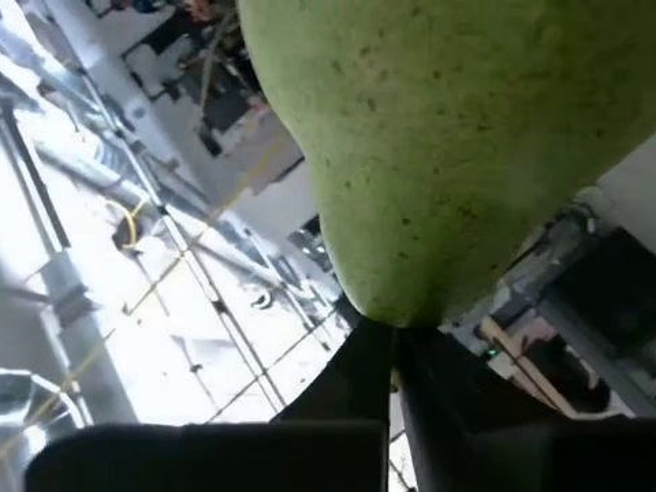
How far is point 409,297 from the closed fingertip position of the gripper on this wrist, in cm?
2.4

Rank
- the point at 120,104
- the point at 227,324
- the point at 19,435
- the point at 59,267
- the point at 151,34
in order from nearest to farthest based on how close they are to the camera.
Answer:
the point at 19,435 < the point at 59,267 < the point at 227,324 < the point at 120,104 < the point at 151,34

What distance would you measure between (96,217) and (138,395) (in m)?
1.379

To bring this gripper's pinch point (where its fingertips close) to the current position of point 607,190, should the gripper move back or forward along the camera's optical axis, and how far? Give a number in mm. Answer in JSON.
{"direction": "forward", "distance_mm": 2016}

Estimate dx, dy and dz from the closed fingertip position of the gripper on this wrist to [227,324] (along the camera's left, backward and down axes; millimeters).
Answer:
(874, -3767, 657)

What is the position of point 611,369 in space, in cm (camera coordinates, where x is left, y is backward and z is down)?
(-146.0, -215.4, 63.7)

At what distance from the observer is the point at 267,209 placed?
205.03 inches

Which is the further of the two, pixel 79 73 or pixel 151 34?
pixel 151 34

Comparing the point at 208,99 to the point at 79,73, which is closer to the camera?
the point at 79,73

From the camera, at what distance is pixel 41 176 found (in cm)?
329.4

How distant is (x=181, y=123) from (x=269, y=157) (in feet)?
3.149

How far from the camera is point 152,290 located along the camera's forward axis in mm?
3471

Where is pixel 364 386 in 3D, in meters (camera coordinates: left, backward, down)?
(-0.006, -0.066, 0.021)

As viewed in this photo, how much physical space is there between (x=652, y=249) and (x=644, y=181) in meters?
0.480

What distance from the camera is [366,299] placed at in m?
0.092

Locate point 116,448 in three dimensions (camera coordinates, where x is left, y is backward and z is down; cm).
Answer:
(1.7, -3.7, 1.7)

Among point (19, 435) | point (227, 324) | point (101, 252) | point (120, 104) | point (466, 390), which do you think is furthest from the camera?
point (120, 104)

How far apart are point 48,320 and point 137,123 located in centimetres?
207.7

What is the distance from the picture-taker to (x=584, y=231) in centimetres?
245.1

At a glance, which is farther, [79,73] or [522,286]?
[79,73]

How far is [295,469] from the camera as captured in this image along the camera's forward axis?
0.121 ft

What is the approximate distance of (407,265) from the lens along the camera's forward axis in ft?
0.264

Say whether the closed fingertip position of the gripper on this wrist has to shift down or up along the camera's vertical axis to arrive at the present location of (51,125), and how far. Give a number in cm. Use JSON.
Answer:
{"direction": "up", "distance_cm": 95.5}

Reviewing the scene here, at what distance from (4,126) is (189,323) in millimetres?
1907

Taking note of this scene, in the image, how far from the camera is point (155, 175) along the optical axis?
4084 mm

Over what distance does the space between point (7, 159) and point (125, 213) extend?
0.831 metres

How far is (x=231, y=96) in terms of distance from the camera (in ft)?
15.192
